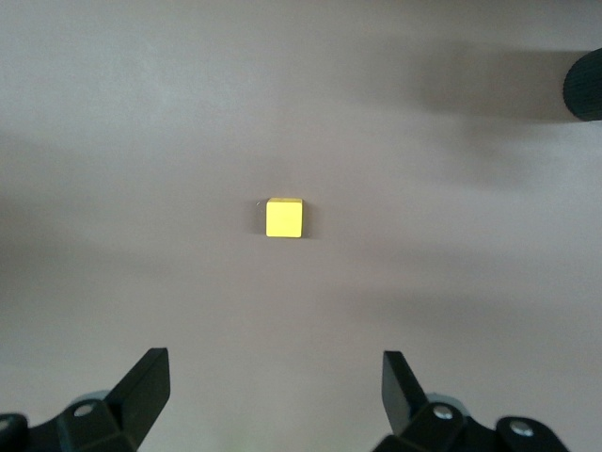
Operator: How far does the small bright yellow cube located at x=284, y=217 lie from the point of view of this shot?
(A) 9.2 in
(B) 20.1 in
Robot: (B)
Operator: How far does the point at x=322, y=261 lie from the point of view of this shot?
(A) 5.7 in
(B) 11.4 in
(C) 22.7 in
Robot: (C)
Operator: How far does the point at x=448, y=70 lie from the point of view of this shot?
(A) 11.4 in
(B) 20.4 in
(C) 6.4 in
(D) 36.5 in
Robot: (B)
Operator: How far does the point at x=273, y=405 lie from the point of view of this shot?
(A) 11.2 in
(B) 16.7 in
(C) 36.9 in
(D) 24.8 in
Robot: (D)
